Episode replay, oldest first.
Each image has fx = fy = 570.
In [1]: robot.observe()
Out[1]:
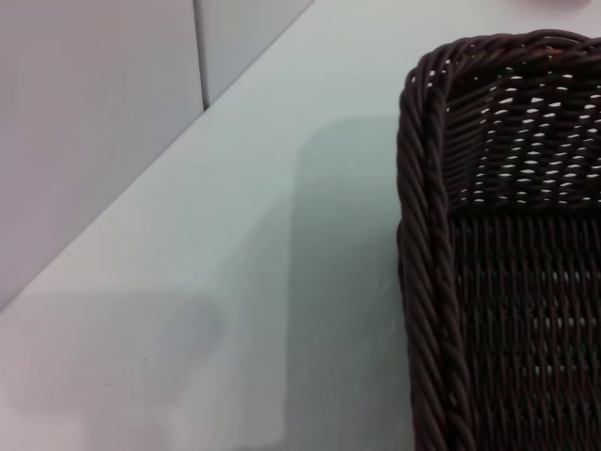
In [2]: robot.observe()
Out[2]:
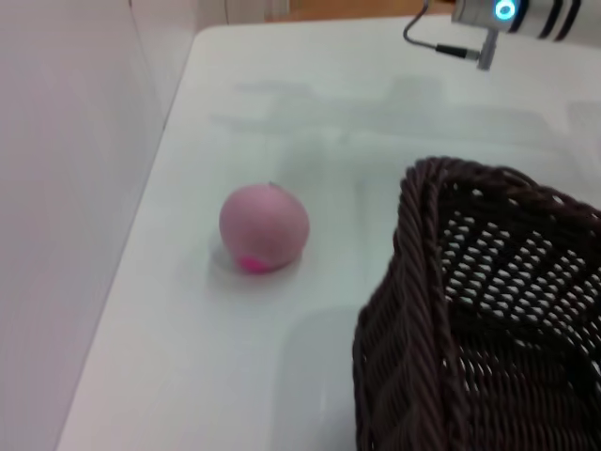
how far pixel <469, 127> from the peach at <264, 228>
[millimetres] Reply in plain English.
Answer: Pixel <469, 127> and the peach at <264, 228> are 308mm apart.
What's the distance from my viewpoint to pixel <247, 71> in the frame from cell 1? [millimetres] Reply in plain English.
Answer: The camera sees pixel <247, 71> in the frame from cell 1 at a depth of 372mm.
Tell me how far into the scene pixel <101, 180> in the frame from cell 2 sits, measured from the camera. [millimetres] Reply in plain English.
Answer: Along the camera's viewing axis, pixel <101, 180> in the frame from cell 2 is 482mm out.
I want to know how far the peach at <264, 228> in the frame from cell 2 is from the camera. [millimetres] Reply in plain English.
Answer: The peach at <264, 228> in the frame from cell 2 sits 457mm from the camera.
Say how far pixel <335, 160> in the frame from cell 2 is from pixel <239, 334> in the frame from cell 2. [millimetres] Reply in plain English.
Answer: Taking depth into account, pixel <335, 160> in the frame from cell 2 and pixel <239, 334> in the frame from cell 2 are 232mm apart.
